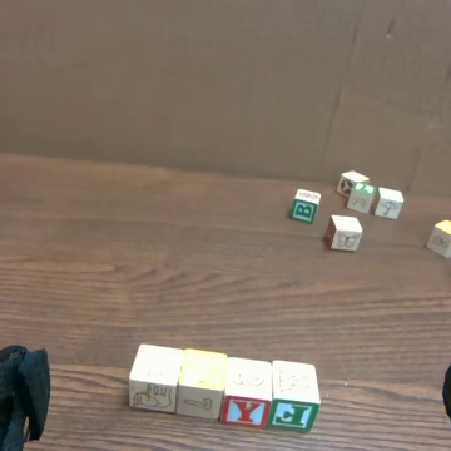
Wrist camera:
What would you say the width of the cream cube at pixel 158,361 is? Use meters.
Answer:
0.029 m.
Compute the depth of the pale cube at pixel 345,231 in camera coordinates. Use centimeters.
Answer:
45.3 cm.
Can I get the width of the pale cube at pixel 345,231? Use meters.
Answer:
0.037 m.
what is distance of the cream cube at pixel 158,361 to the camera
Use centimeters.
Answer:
26.6 cm.
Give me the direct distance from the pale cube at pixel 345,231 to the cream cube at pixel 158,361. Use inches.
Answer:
10.6 in.
